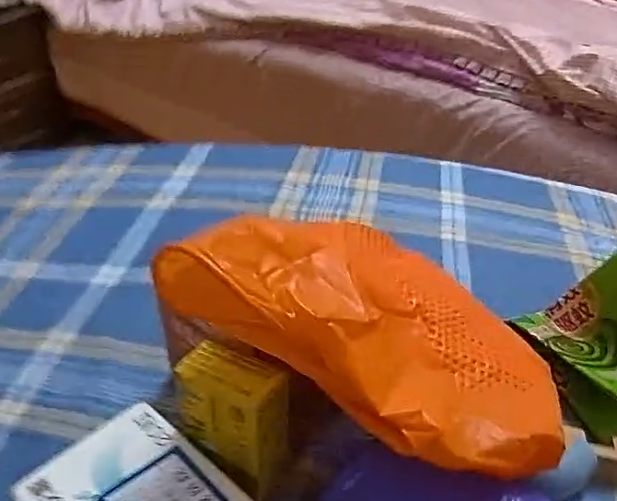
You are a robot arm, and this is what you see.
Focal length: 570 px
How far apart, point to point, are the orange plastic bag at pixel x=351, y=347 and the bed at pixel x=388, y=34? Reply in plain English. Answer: The distance is about 0.883 m.
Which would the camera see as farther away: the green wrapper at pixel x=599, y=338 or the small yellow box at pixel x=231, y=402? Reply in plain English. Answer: The green wrapper is further away.
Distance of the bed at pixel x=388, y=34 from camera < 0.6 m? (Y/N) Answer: N
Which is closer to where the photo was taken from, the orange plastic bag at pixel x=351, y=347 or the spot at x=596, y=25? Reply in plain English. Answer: The orange plastic bag at pixel x=351, y=347, it seems.
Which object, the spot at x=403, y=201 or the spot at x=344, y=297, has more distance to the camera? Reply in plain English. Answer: Farther: the spot at x=403, y=201
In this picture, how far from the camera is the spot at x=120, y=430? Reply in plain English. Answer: 0.148 m or so.
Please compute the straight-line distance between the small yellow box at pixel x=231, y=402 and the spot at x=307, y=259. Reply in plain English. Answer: It's about 0.040 m.
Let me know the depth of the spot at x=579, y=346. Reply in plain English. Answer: Close to 0.206 m.
